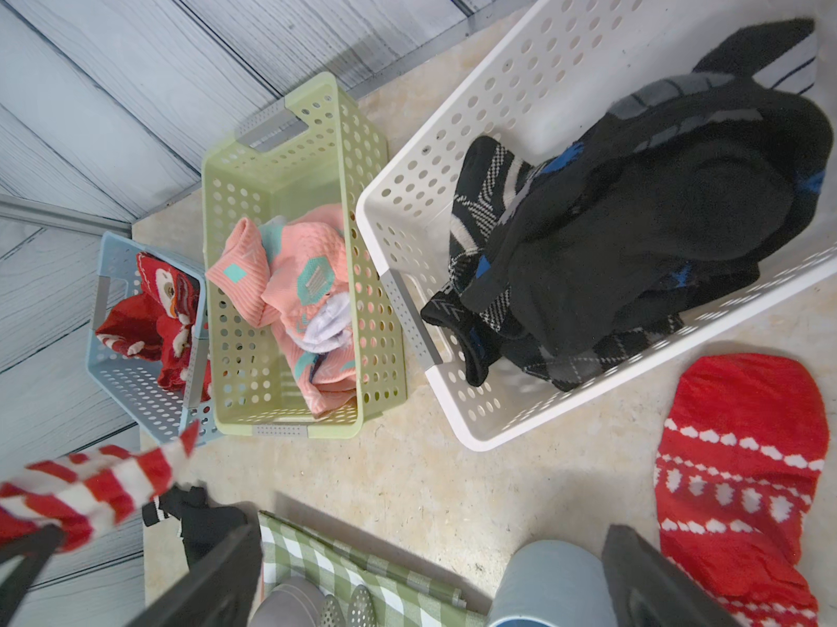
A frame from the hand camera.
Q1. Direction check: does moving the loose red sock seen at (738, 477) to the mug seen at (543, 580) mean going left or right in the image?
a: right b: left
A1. b

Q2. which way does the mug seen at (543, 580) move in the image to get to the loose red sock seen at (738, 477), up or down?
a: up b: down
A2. a

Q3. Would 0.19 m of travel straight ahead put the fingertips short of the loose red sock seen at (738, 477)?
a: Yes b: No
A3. b

